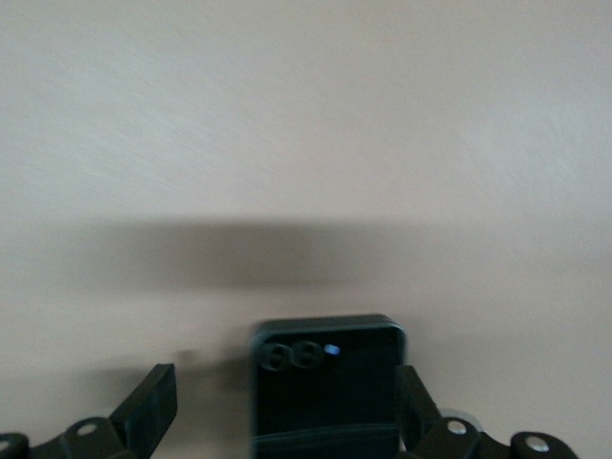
Does the phone seen at (x=321, y=370) lie left or right of the jaws? Right
